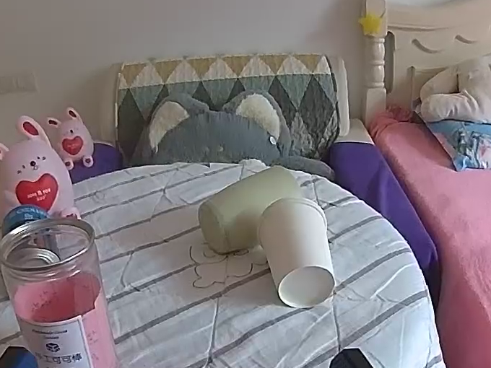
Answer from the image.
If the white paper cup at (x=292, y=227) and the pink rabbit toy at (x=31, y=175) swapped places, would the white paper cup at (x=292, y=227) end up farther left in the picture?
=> yes
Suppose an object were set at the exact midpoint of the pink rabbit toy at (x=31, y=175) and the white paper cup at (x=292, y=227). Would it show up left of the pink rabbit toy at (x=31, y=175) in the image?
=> no
